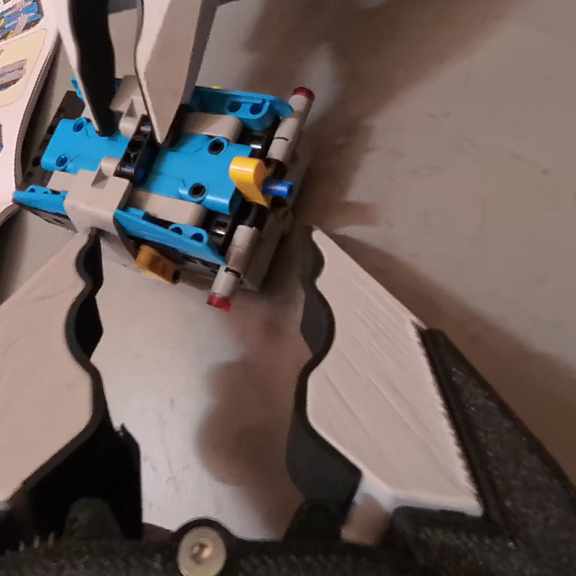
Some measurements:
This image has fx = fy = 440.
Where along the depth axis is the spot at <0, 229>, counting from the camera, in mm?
approximately 210mm
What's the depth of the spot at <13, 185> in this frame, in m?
approximately 0.207m
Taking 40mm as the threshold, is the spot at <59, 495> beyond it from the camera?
yes
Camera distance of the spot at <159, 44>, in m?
approximately 0.118m
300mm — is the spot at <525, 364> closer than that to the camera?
yes
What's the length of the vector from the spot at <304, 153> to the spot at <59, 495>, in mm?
approximately 133mm
